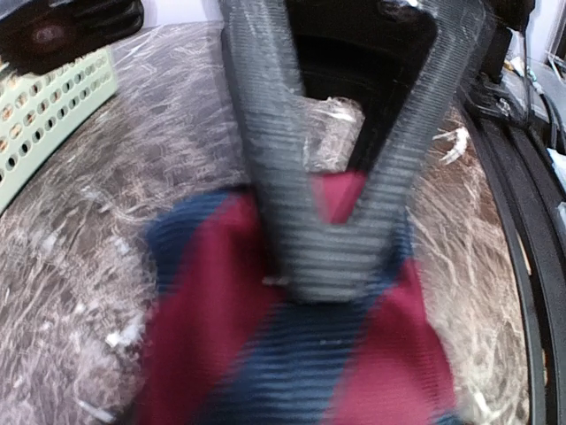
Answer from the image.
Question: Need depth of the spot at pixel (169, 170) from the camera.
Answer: About 17.0 centimetres from the camera.

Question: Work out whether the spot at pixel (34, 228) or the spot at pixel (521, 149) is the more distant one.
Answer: I think the spot at pixel (521, 149).

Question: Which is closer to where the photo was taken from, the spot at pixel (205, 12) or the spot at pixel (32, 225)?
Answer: The spot at pixel (32, 225) is closest.

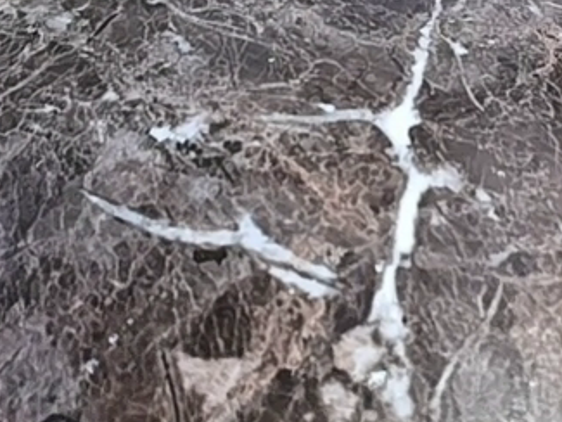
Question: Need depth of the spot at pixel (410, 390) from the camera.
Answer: About 13.1 centimetres from the camera.

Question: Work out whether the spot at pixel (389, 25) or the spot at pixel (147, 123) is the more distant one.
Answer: I think the spot at pixel (389, 25).

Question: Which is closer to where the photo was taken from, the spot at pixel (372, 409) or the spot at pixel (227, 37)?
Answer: The spot at pixel (372, 409) is closest.

